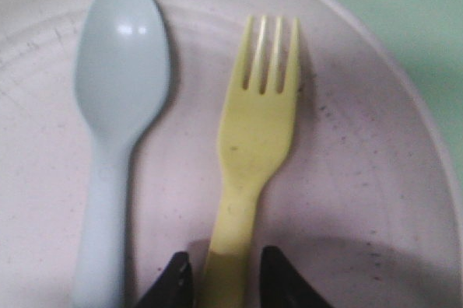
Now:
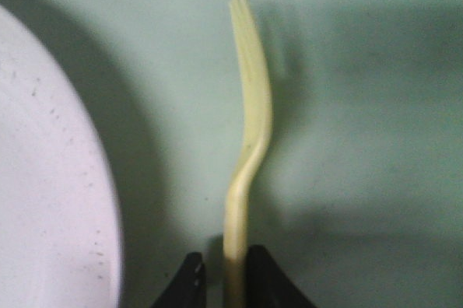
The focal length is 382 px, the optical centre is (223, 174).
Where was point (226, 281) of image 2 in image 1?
moved
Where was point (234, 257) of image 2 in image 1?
moved
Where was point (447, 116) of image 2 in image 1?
out of view
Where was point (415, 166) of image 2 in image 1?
out of view
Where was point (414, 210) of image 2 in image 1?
out of view
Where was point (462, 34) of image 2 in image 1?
out of view
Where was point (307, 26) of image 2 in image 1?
out of view
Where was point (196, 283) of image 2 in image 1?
on the gripper
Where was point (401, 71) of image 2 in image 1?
out of view
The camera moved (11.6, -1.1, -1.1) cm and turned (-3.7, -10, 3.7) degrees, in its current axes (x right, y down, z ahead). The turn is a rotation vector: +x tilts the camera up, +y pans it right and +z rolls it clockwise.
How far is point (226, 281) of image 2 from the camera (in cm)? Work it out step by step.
Same point in image 1: it moved, so can't triangulate
Estimated depth ≈ 11.3 cm
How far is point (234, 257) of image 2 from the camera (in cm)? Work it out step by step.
Same point in image 1: it moved, so can't triangulate
Estimated depth ≈ 11.3 cm
